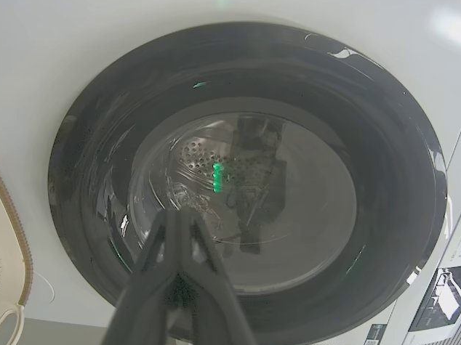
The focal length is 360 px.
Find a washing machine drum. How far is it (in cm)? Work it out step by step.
Pixel: (241, 123)
Opposite edges: (63, 122), (437, 235)
Span in pixels = sqrt((437 - 63)^2 + (235 - 122)^2) = 391 px
True span: about 43.6 cm
Distance from the camera = focal length * true span / span in pixels = 360 * 43.6 / 391 = 40.1 cm
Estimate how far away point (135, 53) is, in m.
0.343
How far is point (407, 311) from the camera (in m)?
0.529
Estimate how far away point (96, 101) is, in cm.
37.2
